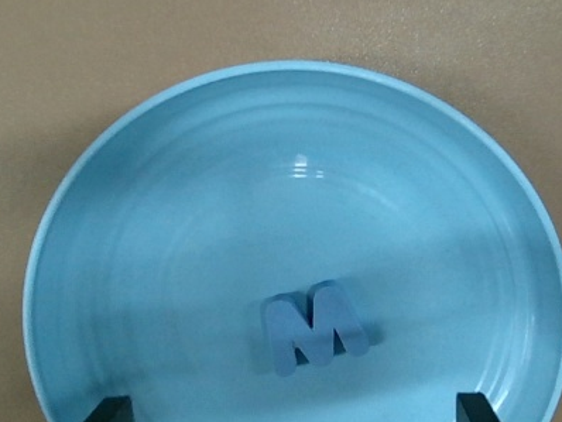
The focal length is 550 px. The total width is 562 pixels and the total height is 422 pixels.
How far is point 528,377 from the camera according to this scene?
197 millimetres

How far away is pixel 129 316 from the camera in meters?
0.220

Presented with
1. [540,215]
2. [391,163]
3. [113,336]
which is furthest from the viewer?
[113,336]

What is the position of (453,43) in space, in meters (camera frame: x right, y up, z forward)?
(0.063, 0.062, 0.194)

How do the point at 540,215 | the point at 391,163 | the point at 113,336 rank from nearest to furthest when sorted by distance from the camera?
the point at 540,215 → the point at 391,163 → the point at 113,336

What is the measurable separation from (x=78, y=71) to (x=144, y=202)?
0.181 ft

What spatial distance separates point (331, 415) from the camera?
0.222m

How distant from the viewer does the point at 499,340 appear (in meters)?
0.205

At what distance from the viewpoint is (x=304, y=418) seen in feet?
0.732

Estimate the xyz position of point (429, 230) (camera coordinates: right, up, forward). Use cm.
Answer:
(5.7, -0.7, 20.3)

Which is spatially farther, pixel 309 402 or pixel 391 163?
pixel 309 402

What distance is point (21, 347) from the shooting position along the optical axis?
0.235 meters

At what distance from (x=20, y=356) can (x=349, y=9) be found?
0.191m

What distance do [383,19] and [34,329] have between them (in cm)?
16.9

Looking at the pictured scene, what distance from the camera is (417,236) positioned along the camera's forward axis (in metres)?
0.204

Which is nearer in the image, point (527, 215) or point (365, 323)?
point (527, 215)

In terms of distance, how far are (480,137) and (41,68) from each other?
162 millimetres

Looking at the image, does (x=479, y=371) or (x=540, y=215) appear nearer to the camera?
(x=540, y=215)

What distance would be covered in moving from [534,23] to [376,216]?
91 millimetres

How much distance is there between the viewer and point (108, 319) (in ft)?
0.719

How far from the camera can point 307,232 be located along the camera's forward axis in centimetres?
20.9

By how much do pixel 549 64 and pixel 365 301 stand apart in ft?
0.371

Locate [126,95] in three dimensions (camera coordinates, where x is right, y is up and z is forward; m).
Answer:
(-0.057, 0.044, 0.210)
